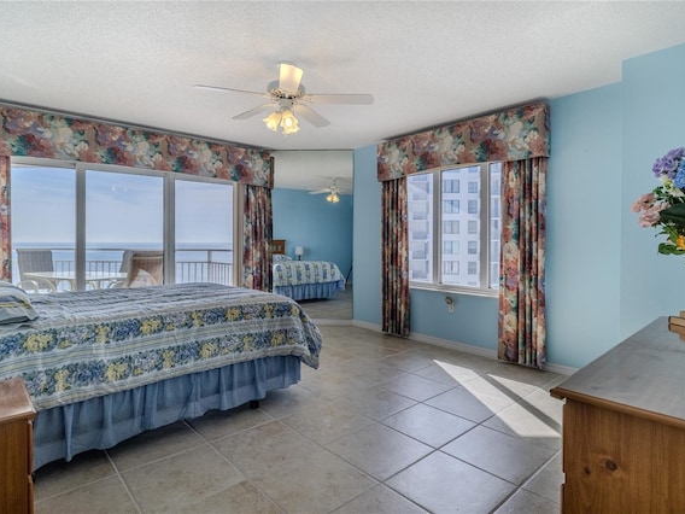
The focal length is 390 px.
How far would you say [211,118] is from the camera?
4.20 m

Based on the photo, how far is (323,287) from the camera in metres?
7.51

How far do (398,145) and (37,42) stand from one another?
358 centimetres

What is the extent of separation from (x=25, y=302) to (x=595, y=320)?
163 inches

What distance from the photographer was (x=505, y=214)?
390 centimetres

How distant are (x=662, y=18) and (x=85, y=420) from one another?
4024mm

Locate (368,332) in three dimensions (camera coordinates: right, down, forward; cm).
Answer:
(35, 102, 530)

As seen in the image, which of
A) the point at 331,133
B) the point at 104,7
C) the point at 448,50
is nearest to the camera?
the point at 104,7

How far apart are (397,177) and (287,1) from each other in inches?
119

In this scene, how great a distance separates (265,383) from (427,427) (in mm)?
1191

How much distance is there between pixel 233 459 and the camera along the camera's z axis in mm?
2190

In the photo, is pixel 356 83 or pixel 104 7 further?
pixel 356 83

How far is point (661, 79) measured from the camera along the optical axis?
272 cm

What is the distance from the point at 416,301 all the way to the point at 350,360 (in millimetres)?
1301

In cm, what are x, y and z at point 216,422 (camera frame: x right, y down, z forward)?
(-85, 112, 265)

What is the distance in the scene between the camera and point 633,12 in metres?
2.24

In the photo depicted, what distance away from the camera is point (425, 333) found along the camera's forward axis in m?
4.79

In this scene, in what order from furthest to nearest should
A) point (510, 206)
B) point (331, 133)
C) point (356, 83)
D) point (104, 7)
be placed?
1. point (331, 133)
2. point (510, 206)
3. point (356, 83)
4. point (104, 7)

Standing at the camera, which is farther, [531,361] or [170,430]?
[531,361]

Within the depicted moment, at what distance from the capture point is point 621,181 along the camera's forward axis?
306cm

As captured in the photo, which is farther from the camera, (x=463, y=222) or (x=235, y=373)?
(x=463, y=222)

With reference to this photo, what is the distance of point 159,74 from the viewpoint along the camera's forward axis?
3.07 meters

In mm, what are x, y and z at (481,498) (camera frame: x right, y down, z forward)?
(660, 1146, 1859)
